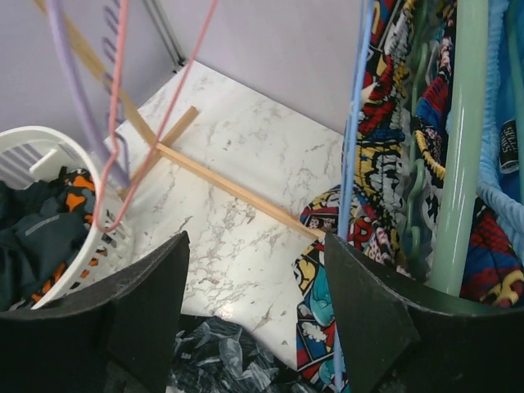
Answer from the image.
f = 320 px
Q1. the tag at (508, 157) less than 390 millimeters from the end effector fingertips
Answer yes or no.
A1. Yes

